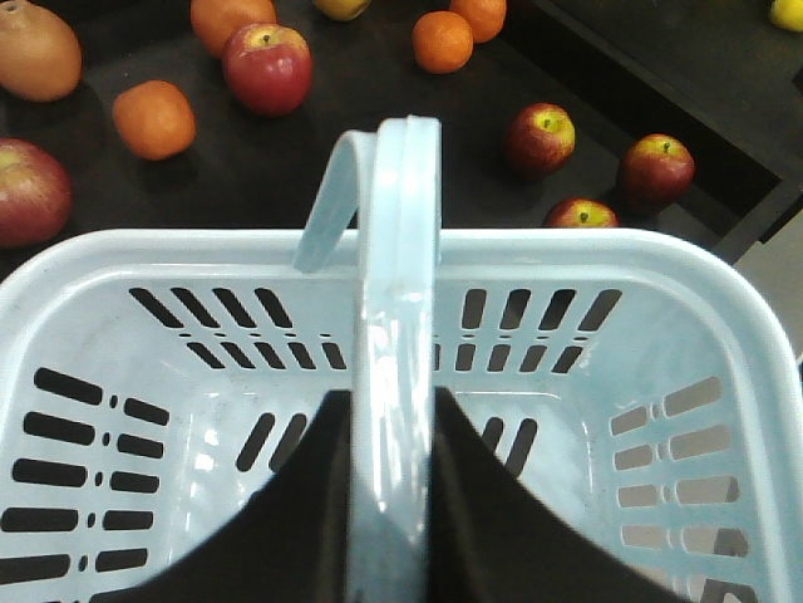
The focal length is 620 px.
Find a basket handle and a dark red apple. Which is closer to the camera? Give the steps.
Basket handle: pixel (385, 172), depth: about 11.4 cm
Dark red apple: pixel (656, 168), depth: about 62.3 cm
Depths: 11.4 < 62.3
Closer: basket handle
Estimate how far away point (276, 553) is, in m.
0.07
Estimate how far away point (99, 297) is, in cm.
24.5
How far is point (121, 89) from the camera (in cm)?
68.4
